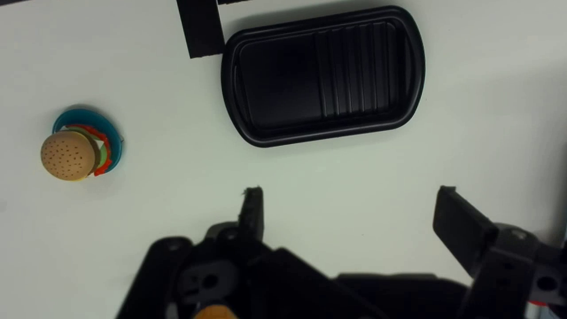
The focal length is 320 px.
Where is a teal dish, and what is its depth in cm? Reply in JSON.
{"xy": [81, 116], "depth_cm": 45.2}
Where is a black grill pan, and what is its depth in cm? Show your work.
Position in the image: (324, 80)
Edges: (222, 94), (424, 62)
Apparent size = √((424 - 222)² + (94 - 62)²) = 205 px
Physical size ≈ 26.1 cm
Depth = focal length · physical size / apparent size = 320 · 26.1 / 205 = 40.7 cm
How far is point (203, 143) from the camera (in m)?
0.473
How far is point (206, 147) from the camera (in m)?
0.475
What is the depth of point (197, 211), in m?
0.509
